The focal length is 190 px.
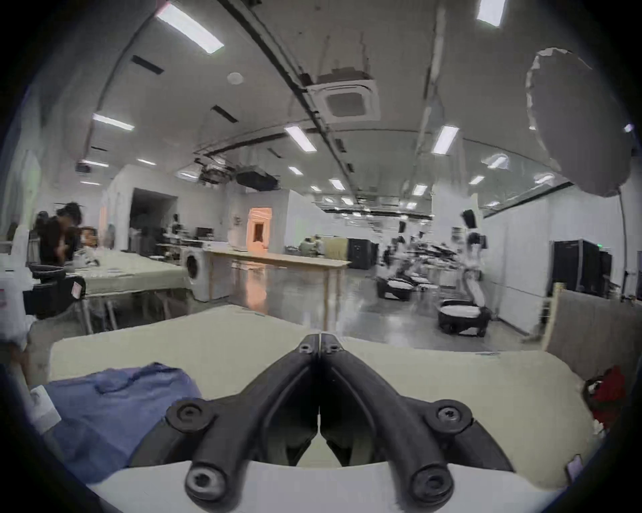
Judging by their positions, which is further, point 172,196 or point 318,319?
point 172,196

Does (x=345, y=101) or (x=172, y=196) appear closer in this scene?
(x=345, y=101)

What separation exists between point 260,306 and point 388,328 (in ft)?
5.782

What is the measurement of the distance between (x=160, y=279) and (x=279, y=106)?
5.812 meters

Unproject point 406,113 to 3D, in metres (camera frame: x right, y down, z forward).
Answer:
(2.551, -4.300, 4.214)

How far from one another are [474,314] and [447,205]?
4.283 m

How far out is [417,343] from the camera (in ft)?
5.586

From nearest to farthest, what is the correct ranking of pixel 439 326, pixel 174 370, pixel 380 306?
pixel 174 370, pixel 439 326, pixel 380 306

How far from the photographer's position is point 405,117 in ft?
14.482

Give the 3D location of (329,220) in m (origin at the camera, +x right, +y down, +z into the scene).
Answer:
(0.411, -1.772, 9.035)

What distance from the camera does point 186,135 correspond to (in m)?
5.372

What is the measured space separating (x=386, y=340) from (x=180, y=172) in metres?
8.152

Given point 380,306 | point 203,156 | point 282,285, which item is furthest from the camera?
point 203,156

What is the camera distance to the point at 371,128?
539.1 cm

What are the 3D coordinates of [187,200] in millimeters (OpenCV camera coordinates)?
(-5068, -2157, 5854)

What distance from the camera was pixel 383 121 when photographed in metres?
4.912

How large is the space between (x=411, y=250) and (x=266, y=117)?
6.022 m

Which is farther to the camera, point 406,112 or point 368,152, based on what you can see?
point 368,152

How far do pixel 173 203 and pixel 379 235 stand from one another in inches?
346.46

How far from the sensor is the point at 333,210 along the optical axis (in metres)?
9.009

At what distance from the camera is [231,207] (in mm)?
7213

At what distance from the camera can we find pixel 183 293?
5.270 ft

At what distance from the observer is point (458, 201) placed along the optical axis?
4546 mm
